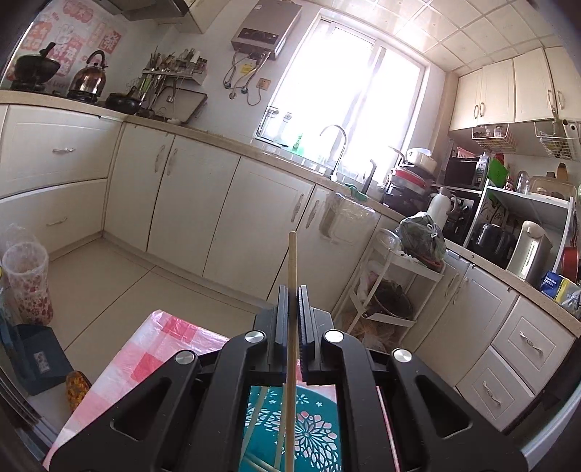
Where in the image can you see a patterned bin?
(27,283)

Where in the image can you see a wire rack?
[402, 261]

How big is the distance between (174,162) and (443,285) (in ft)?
4.754

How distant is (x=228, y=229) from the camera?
1.059 metres

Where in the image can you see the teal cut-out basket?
(312, 428)

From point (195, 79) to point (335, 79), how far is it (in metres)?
1.049

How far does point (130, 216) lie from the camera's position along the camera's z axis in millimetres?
1023

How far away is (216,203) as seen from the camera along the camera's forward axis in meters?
1.022

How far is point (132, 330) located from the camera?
67.7 cm

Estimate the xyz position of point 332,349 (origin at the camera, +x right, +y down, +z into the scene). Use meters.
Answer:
(0.016, 0.041, 0.073)

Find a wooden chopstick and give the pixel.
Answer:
[292,261]

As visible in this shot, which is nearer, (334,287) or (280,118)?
(334,287)

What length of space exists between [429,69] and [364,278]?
1.916 meters

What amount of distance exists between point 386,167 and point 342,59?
96.6 cm

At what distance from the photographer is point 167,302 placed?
92.8 cm

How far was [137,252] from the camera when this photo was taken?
3.567 feet

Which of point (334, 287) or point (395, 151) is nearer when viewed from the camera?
point (334, 287)

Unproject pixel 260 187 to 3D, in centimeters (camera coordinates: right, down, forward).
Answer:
(-12.9, -22.3, 100.9)

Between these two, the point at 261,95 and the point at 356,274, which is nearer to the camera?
the point at 356,274

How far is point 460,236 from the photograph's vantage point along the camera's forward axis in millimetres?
1018

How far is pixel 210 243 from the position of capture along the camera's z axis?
1.077 meters
